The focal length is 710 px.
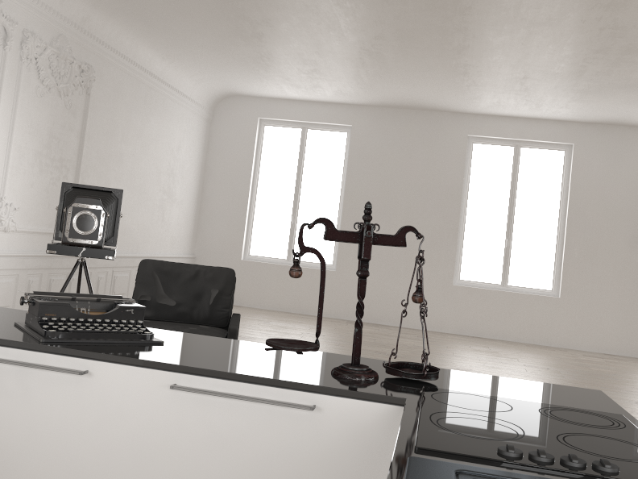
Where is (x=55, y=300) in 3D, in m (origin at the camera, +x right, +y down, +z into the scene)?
(-0.79, 0.18, 2.16)

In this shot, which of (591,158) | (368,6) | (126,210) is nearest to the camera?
(368,6)

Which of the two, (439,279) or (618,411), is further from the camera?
(439,279)

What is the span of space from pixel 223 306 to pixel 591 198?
823 centimetres

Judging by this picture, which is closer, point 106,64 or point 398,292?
point 106,64

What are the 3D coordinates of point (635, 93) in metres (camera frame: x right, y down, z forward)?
(4.40, -2.02, 9.77)

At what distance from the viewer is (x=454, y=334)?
12.2 metres

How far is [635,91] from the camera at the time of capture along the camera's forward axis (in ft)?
31.6

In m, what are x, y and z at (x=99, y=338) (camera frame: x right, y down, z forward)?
(-0.63, 0.28, 2.06)

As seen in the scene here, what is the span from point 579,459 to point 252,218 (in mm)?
11931

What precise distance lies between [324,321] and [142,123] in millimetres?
4346

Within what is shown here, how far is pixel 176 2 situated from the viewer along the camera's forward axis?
8.03 metres

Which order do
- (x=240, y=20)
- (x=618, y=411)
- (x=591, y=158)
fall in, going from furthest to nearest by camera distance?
(x=591, y=158) > (x=240, y=20) > (x=618, y=411)

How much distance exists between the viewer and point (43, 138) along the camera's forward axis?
7.83m

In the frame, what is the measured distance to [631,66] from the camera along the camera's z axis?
8.53 m

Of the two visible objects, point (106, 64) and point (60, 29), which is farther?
point (106, 64)

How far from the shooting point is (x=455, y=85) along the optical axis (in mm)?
10469

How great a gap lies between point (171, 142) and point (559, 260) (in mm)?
6813

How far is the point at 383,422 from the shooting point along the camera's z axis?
1766 millimetres

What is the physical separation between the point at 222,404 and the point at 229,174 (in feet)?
37.5

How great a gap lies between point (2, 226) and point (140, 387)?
239 inches

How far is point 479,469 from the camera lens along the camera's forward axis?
121 cm

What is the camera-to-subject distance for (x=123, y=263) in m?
10.2
